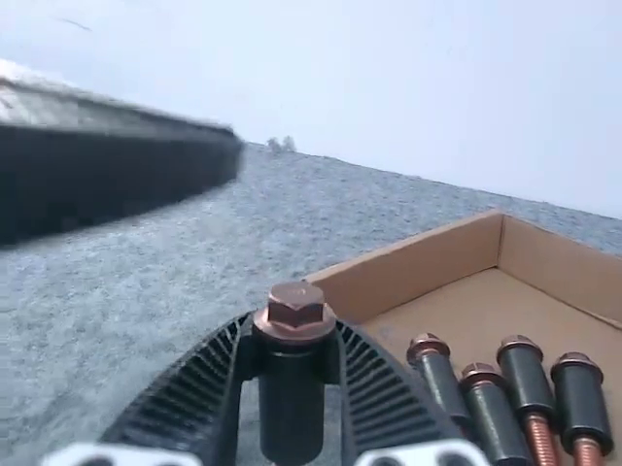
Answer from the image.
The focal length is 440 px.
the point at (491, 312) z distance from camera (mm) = 252
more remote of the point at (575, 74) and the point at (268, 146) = point at (268, 146)
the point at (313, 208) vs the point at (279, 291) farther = point at (313, 208)
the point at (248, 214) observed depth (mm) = 374
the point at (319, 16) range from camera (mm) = 456
